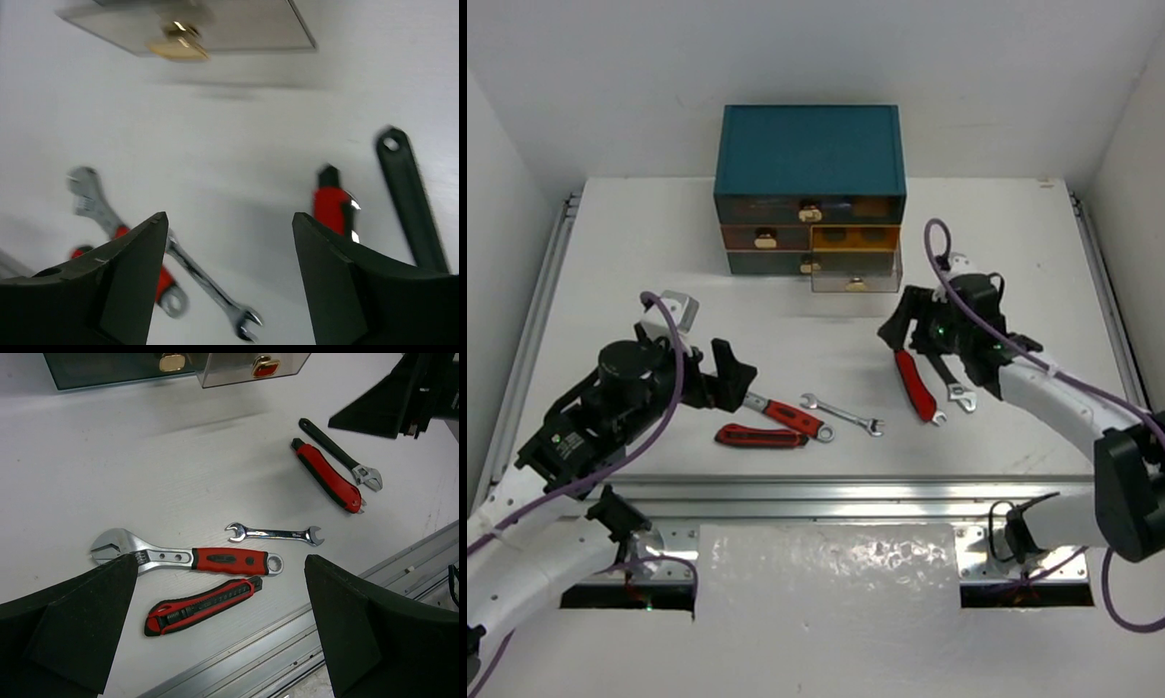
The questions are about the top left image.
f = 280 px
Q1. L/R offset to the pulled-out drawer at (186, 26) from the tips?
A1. left: 2.5 cm

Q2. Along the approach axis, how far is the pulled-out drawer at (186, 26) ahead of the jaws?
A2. 9.5 cm

